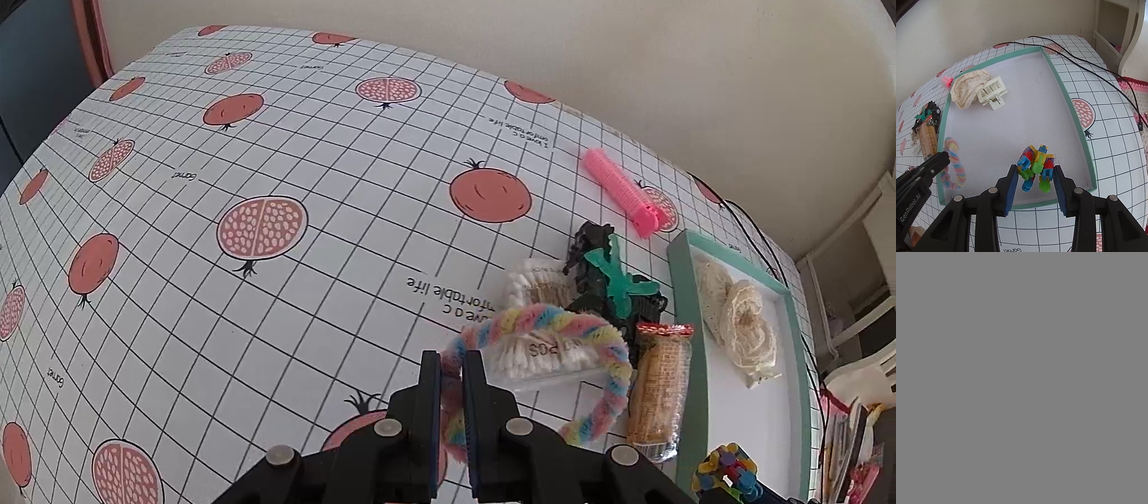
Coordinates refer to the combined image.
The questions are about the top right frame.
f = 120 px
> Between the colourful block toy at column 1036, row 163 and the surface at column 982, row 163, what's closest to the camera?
The colourful block toy at column 1036, row 163.
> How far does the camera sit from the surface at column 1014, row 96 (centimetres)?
21.0 centimetres.
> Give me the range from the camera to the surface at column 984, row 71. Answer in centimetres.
22.2 centimetres.
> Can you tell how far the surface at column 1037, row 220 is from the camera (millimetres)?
120 millimetres.
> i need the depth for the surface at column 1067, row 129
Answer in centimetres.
16.1 centimetres.
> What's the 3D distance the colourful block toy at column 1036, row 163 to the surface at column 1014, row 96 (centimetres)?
14.0 centimetres.
